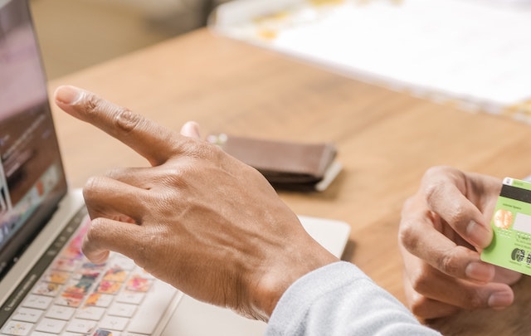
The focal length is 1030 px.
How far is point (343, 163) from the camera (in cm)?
80.1
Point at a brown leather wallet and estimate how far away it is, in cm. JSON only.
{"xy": [283, 160], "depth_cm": 76.7}
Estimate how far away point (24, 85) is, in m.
0.67
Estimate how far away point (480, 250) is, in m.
0.60
